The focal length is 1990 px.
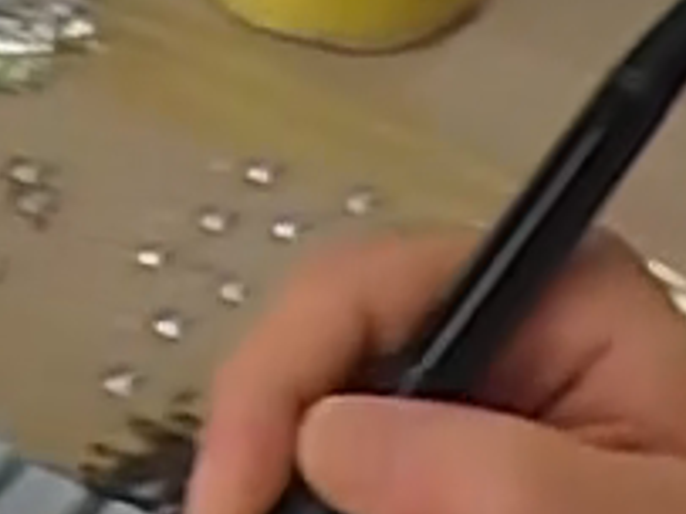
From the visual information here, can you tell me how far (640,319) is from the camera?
335 millimetres

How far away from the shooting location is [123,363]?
455 millimetres

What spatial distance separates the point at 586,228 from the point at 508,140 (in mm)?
202

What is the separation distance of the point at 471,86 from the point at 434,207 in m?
0.05

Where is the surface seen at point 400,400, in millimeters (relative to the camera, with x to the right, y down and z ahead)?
(9, 22, 306)

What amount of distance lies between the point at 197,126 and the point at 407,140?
5.7 cm

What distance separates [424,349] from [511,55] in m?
0.25

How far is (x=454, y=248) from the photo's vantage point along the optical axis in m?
0.33

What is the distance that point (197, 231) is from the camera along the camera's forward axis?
1.618 ft

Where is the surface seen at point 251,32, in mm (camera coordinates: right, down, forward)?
(-26, -63, 556)

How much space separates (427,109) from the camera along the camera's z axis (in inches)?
21.16

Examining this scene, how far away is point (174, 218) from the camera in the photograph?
19.40 inches

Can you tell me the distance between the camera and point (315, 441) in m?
0.30

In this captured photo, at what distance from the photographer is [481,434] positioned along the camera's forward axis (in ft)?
1.00

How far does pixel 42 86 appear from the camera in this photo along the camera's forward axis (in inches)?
20.80

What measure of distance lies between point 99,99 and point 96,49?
0.068ft

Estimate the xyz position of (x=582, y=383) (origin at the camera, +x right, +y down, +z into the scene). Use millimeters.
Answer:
(40, 21, 330)

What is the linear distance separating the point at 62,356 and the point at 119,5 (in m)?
0.13
